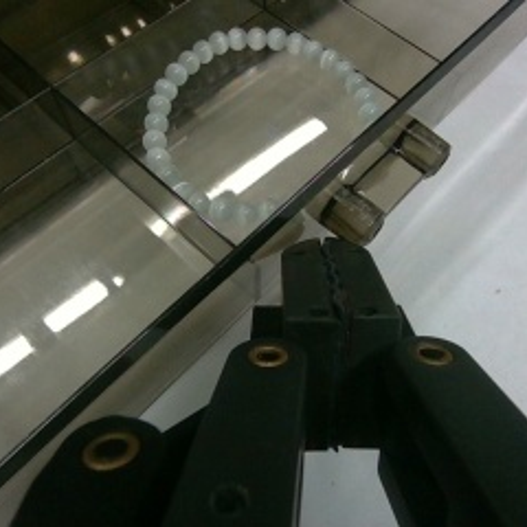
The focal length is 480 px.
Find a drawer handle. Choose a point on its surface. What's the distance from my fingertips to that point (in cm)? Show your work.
Where the fingertips would meet: at (317, 295), depth ≈ 11.4 cm
Drawer handle: at (383, 183), depth ≈ 9.5 cm
Ahead = object depth − fingertip depth = 9.5 − 11.4 = -1.9 cm
Right of the fingertips ≈ 1.2 cm
Down from the fingertips ≈ -2.4 cm
Distance = √(ahead² + right² + down²) = √((-1.9)² + 1.2² + (-2.4)²) = 3.3 cm
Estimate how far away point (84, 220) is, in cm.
15.5
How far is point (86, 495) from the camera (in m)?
0.051
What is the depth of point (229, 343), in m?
0.120
